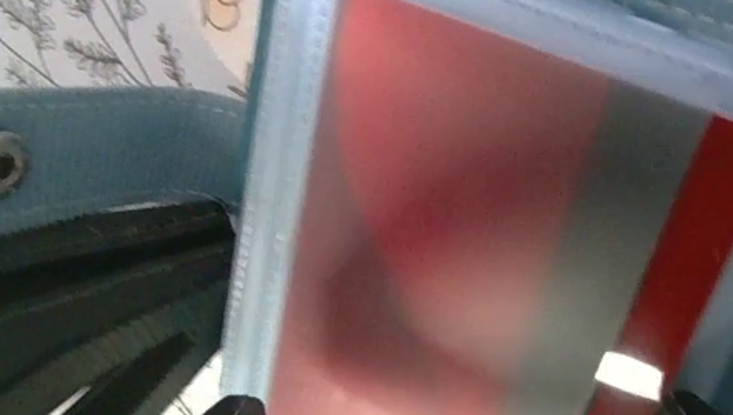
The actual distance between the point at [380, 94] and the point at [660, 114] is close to 37 mm.
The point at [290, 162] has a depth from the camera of 109 mm.
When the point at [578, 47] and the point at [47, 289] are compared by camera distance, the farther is the point at [47, 289].
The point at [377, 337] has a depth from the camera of 108 mm.
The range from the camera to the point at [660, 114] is 79 mm.
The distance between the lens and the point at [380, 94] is 97 mm.
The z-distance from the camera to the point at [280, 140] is 109 mm.
